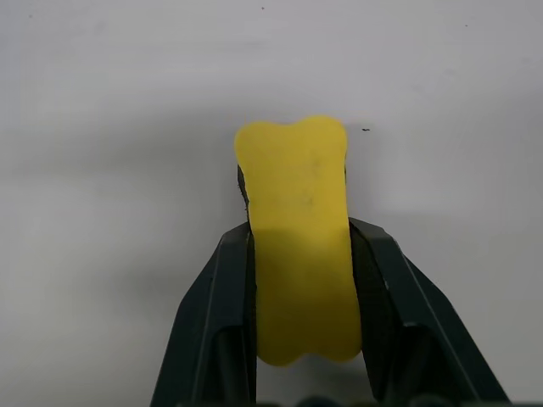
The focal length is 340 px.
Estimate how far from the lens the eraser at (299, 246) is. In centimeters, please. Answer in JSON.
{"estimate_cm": 8.4}
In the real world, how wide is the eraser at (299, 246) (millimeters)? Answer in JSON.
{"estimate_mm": 24}
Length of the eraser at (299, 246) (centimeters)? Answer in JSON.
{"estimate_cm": 5.9}
